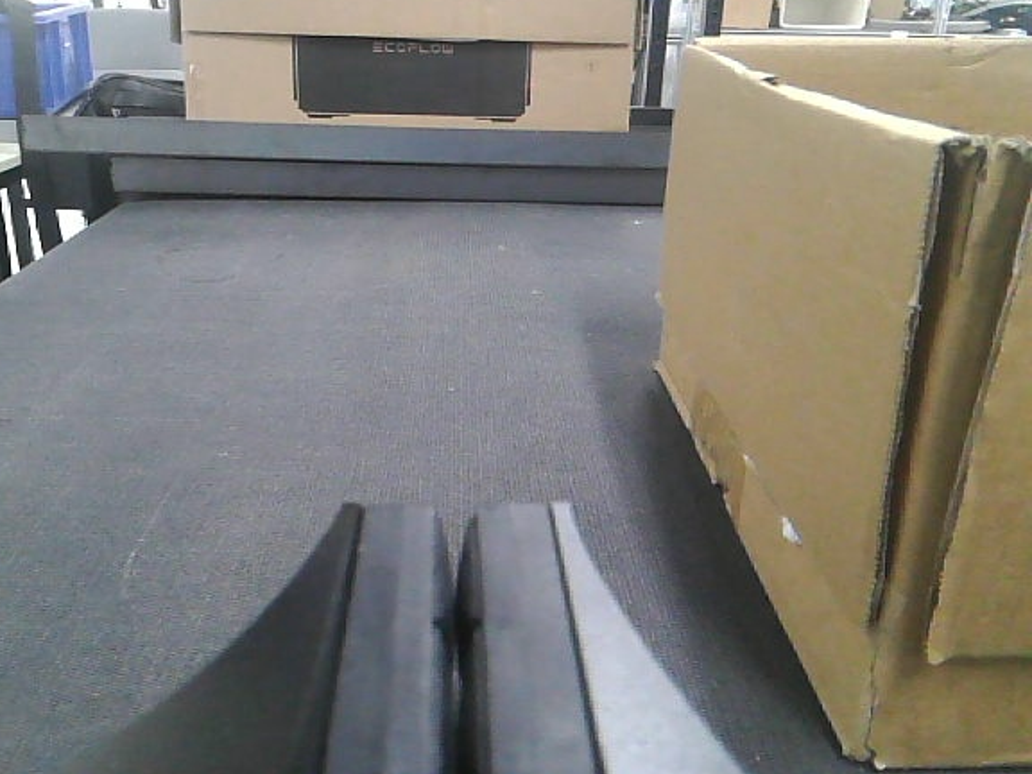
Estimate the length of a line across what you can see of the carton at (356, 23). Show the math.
Actual span ~ 45.7 cm
Edge pixels: (183, 23), (633, 23)
Span in the image = 633 - 183 = 450 px
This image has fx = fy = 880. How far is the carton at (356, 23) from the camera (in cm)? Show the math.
Depth = focal length * actual span / span in the image = 880 * 45.7 / 450 = 89.4 cm
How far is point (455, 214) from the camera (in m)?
0.886
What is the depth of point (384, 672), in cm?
7.3
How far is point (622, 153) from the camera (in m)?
0.919
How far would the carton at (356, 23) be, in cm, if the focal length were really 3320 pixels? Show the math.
Depth = focal length * actual span / span in the image = 3320 * 45.7 / 450 = 337.2 cm
